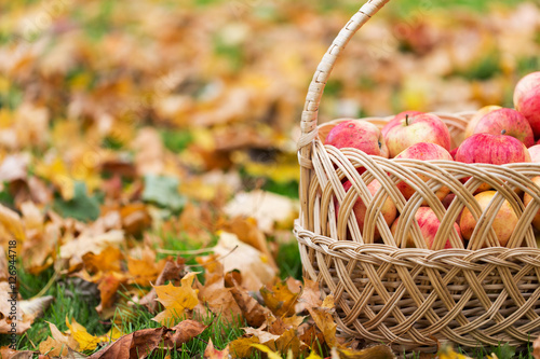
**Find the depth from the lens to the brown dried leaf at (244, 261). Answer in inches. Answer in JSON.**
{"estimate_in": 33.2}

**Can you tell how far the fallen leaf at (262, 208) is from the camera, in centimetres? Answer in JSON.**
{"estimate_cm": 103.8}

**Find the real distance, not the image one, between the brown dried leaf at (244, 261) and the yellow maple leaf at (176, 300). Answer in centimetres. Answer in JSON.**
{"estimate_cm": 12.1}

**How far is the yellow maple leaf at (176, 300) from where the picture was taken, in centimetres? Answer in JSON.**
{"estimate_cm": 74.1}

